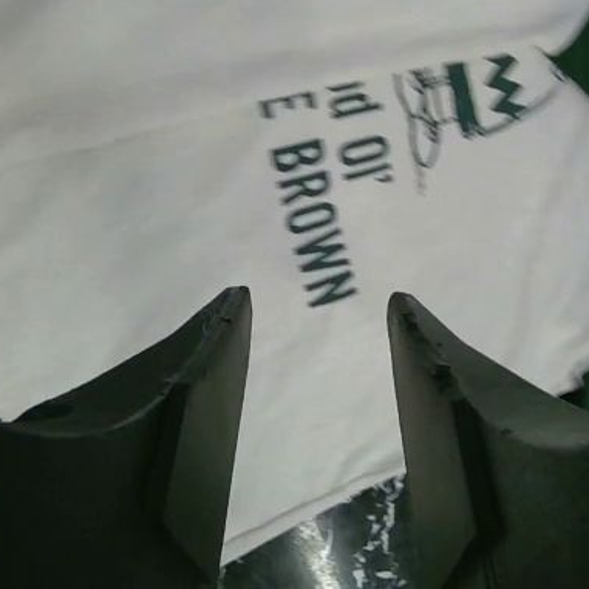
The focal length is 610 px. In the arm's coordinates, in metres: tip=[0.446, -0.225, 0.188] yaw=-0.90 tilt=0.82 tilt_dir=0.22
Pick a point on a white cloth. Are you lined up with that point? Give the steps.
White cloth: at (62, 44)
Where the gripper would land if lowered vertically: (181, 215)
Error right in the image ≈ -0.051 m
Error up in the image ≈ 0.080 m
Image right, in the arm's axes = (cos(yaw), sin(yaw)) = (cos(-0.90), sin(-0.90)) = (0.622, -0.783)
Image up, in the arm's axes = (-sin(yaw), cos(yaw)) = (0.783, 0.622)
Move = error right × image right + error up × image up = -0.051 × (0.622, -0.783) + 0.080 × (0.783, 0.622) = (0.031, 0.090) m
New position = tip + move = (0.446, -0.225) + (0.031, 0.090) = (0.477, -0.135) m
Distance to move = √(0.031² + 0.090²) = 0.095 m
Lined up (within 0.02 m)? 0.095 ≥ 0.02, so no
